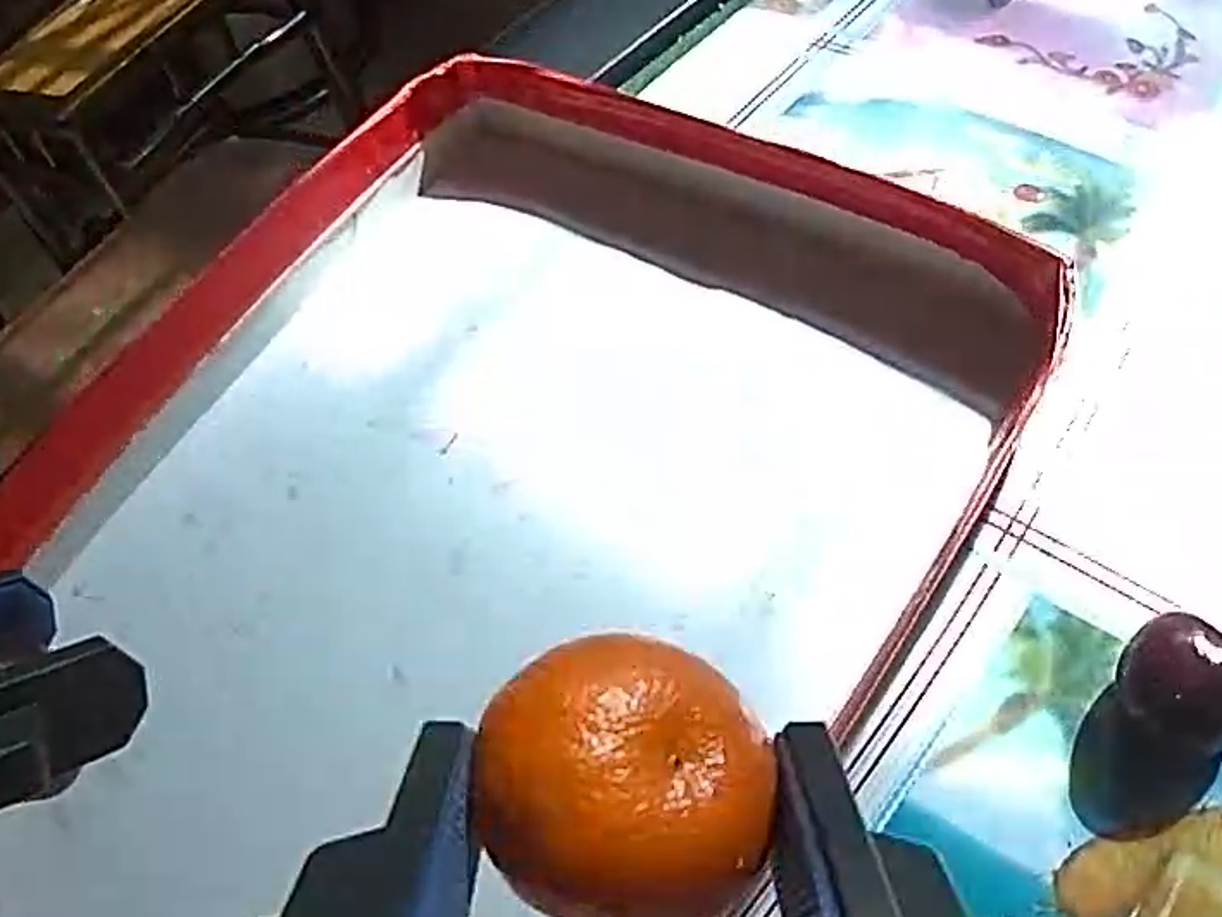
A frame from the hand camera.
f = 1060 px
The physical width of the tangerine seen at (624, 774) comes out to 3.2cm.
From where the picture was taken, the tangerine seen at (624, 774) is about 10.5cm away.
